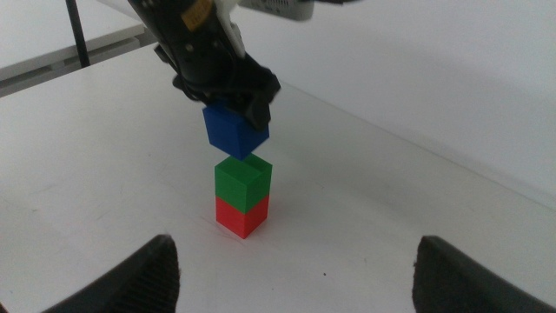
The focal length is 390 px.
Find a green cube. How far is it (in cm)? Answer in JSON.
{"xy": [241, 176], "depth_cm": 46.4}
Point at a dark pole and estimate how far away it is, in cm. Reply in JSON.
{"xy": [76, 16], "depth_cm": 80.4}
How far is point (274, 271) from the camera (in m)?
0.486
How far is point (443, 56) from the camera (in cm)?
62.8
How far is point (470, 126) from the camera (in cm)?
65.3
